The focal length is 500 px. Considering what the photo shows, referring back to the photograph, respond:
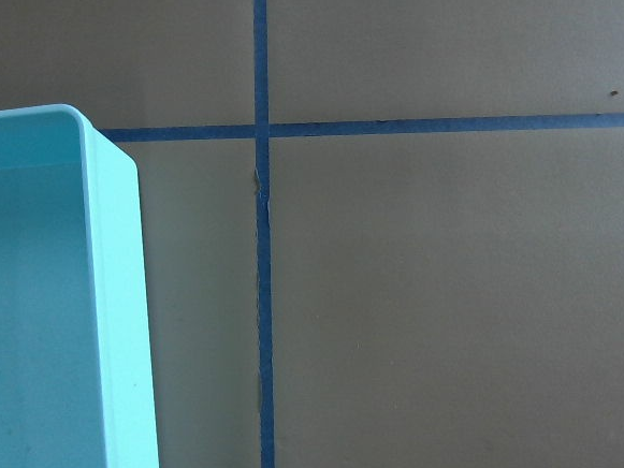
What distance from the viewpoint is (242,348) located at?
1.206 feet

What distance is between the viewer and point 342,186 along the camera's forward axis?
36.9 cm

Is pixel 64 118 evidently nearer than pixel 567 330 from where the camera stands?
Yes

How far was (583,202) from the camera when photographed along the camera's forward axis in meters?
0.365

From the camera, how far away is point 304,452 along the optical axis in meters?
0.365

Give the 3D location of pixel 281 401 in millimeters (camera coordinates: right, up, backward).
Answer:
(-22, -124, -366)

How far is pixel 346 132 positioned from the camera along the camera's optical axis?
37.0cm

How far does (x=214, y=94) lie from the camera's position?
37.2 centimetres

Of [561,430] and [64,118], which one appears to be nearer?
[64,118]

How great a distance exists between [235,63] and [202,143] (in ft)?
0.213

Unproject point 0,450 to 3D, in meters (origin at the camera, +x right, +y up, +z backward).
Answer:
(-0.231, -0.161, -0.365)

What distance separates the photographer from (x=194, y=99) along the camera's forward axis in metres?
0.372

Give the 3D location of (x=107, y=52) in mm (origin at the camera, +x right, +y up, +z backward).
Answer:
(-155, 139, -374)

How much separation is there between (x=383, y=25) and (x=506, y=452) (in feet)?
1.071

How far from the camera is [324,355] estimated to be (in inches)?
14.43

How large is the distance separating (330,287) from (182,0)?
0.244m

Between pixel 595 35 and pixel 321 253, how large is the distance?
10.21 inches

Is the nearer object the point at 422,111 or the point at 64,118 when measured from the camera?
the point at 64,118

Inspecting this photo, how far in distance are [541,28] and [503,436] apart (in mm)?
301

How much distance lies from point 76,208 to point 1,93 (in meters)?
0.108

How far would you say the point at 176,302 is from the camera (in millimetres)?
369
